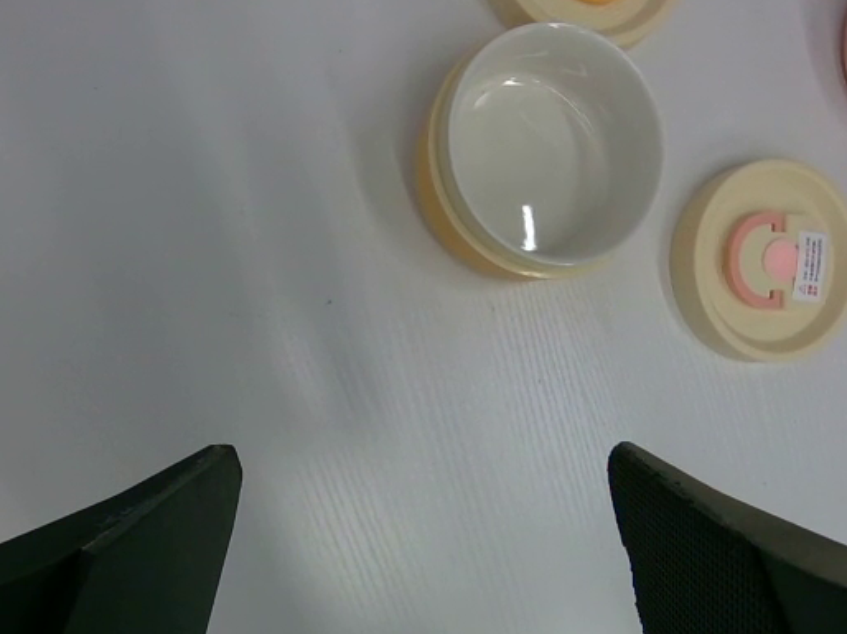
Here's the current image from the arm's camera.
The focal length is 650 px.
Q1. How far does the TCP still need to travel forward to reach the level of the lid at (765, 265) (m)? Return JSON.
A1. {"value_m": 0.201}

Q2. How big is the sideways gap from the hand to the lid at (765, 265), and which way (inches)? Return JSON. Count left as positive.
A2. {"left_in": -7.7}

